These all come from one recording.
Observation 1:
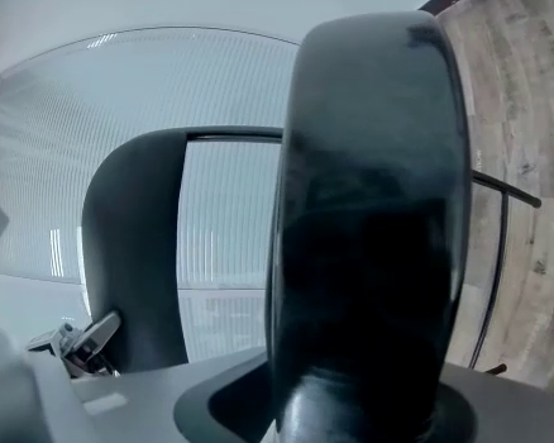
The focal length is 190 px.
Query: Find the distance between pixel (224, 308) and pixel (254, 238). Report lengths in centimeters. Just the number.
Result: 31.2
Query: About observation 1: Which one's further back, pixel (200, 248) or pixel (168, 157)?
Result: pixel (200, 248)
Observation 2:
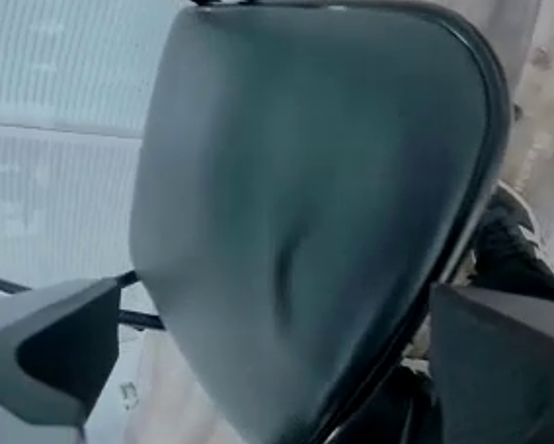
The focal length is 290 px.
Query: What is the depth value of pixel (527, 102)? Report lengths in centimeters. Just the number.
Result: 37.5
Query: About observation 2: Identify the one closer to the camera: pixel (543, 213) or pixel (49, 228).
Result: pixel (543, 213)
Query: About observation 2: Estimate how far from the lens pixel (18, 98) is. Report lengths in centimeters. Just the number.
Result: 57.5
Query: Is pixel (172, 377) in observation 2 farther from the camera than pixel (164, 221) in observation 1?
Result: yes
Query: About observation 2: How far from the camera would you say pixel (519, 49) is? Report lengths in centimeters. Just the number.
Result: 35.9
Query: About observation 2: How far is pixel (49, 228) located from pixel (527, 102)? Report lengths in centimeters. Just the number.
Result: 126.1
